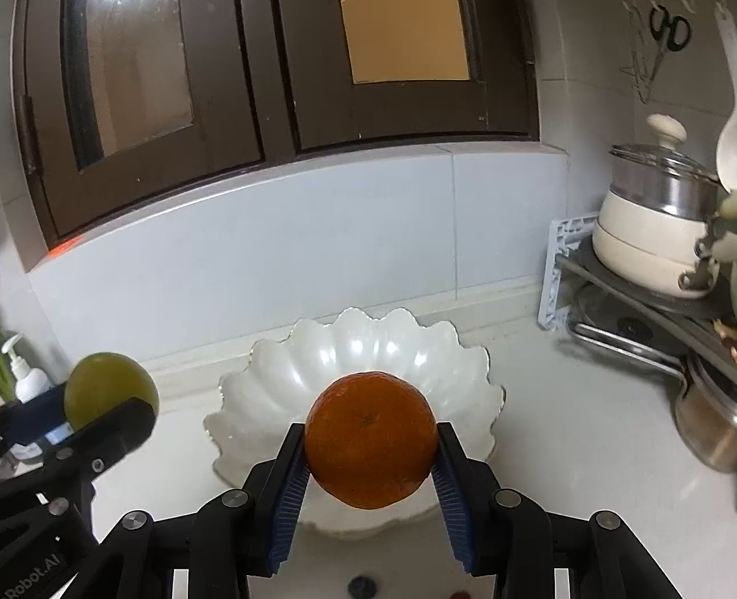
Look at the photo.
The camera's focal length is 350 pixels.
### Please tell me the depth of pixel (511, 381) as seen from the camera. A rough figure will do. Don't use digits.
Fifteen inches.

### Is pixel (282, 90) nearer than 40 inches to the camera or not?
Yes.

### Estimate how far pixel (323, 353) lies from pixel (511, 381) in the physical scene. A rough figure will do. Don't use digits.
Nine inches.

